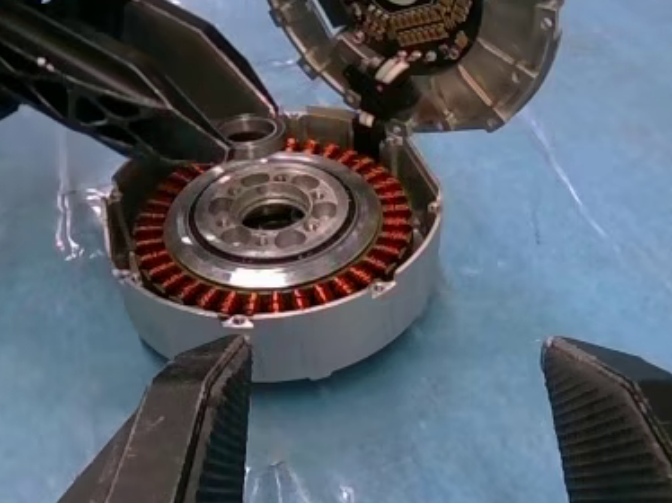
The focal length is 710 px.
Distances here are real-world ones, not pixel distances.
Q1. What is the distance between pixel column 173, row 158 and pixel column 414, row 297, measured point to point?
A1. Approximately 7.2 cm

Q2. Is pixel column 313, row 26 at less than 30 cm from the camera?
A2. Yes

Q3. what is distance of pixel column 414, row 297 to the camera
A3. Approximately 18.2 cm

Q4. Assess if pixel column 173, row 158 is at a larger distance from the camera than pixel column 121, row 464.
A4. Yes

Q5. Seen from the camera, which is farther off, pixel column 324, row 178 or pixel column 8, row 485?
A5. Pixel column 324, row 178

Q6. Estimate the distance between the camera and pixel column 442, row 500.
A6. Approximately 16.3 cm

